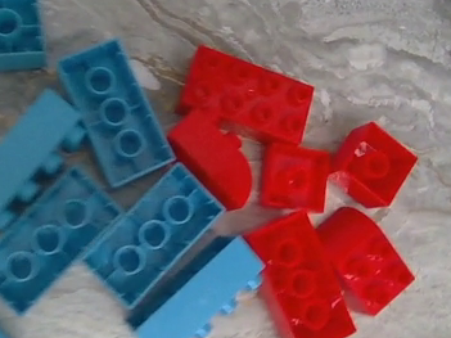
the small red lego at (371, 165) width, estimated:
0.035m.
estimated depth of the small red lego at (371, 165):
0.255m.
